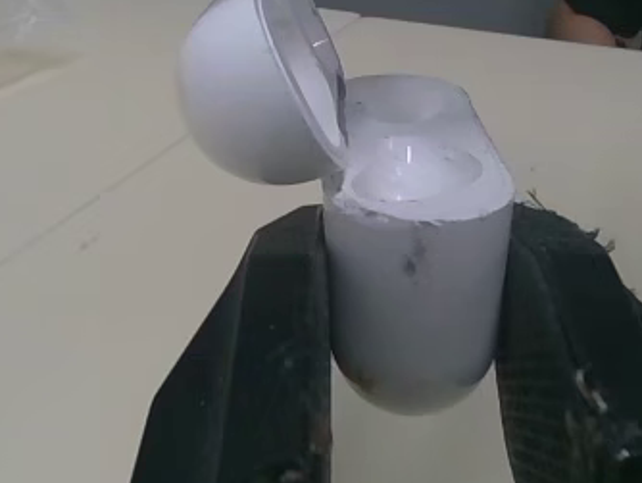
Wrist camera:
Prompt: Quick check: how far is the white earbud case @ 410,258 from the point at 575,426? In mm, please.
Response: 21

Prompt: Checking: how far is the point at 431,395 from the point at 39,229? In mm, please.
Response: 288

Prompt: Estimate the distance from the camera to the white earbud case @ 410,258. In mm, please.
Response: 74

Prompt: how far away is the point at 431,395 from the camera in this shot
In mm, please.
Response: 84

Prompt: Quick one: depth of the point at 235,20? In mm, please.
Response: 75

